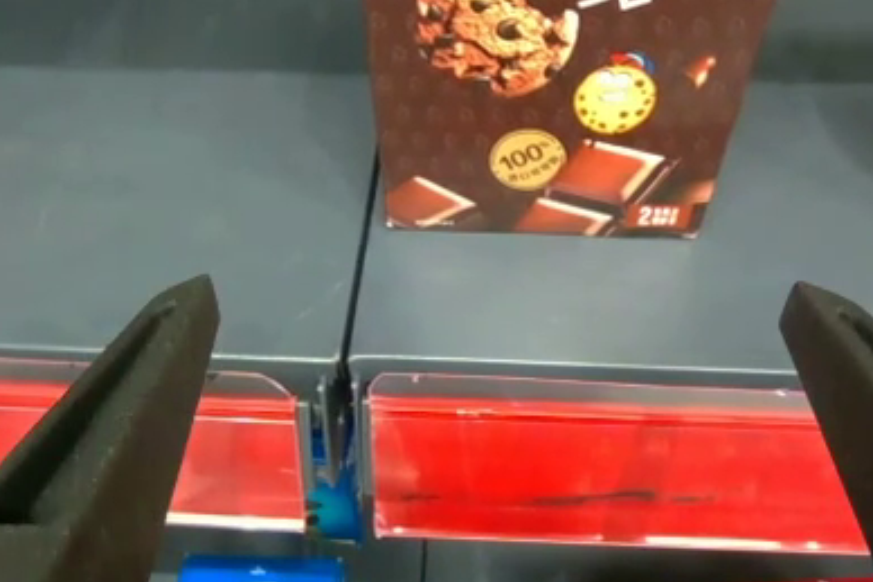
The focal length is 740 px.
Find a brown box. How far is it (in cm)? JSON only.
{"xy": [563, 32], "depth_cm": 17.4}
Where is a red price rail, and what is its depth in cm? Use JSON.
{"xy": [514, 459], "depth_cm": 19.2}
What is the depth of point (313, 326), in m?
0.195
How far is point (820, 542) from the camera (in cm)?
20.4
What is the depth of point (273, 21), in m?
0.290
